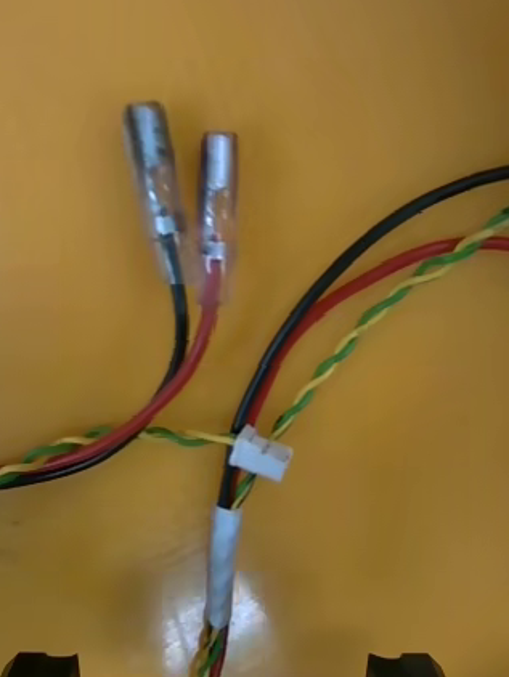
From this vantage point, how far off is the spot at (289, 583)? Report lengths in millimeters. Leave out the unit.
110
If I'm looking through this camera, how far away is the spot at (39, 355)? Report lengths in millimeters. Leave out the unit.
94
Quick one: depth of the spot at (318, 31)? Report lengths in millimeters. Leave out the unit.
82
What's the straight distance from the spot at (39, 355) over to the spot at (289, 583)? Report lengths in millimeters. Leave out the unit.
58
What depth does the camera see the spot at (358, 210) at? Report lengths in millimeters. Leave out the unit.
89
Say the depth of the spot at (299, 417). Report lengths in millimeters. Leave out the unit.
100
What's the depth to the spot at (365, 557)? Report lengths in millimeters. Leave out the unit.
109
Estimate the distance between the camera and the spot at (272, 292). Report lengths in millimeters. Leave out the unit.
93
